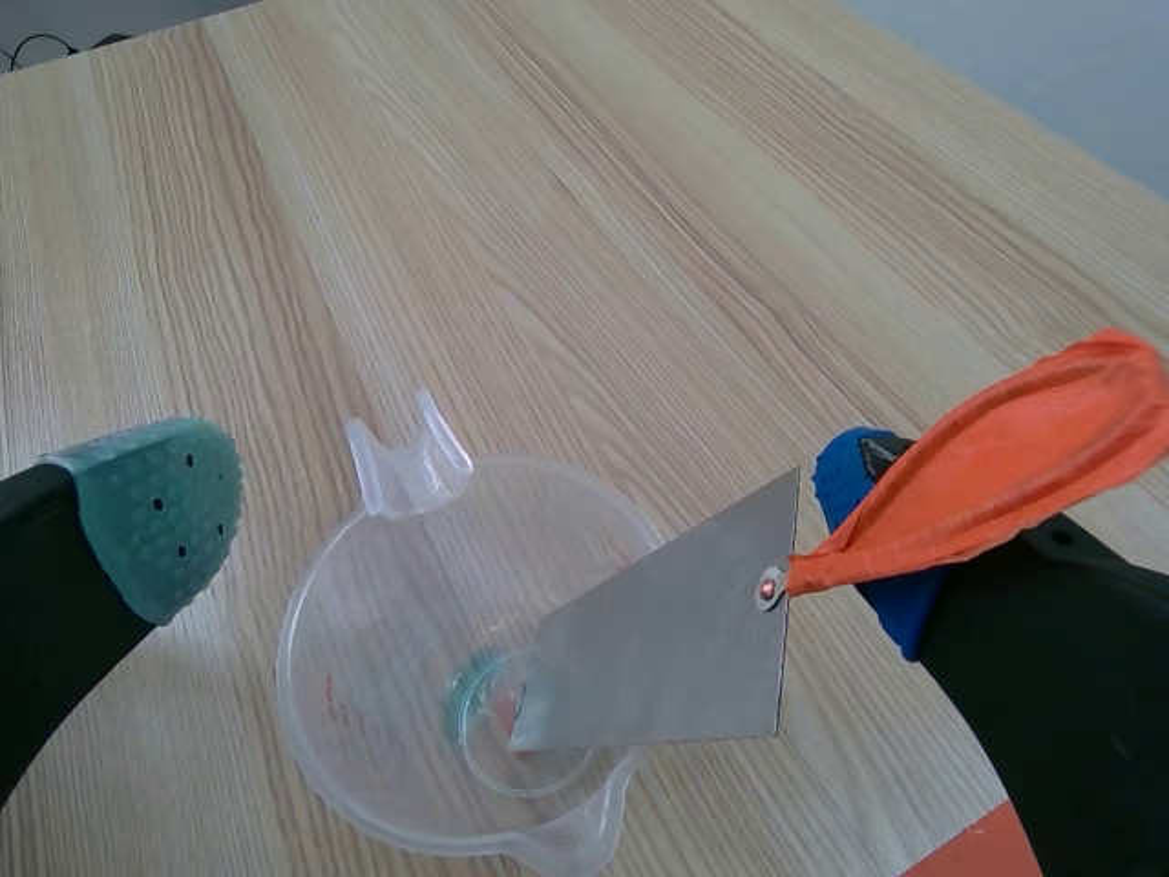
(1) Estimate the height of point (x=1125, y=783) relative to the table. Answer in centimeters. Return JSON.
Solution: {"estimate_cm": 17.7}
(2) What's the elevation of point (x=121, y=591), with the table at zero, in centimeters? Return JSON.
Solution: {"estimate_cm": 17.0}
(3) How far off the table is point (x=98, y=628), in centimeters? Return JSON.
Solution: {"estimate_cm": 17.0}
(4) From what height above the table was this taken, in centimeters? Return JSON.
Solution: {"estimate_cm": 25.2}
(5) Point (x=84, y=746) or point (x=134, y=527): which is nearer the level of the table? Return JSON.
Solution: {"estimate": "point (x=84, y=746)"}
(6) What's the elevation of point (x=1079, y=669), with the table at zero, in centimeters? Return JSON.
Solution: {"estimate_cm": 17.8}
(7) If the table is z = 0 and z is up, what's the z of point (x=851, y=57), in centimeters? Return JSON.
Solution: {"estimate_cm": 0.0}
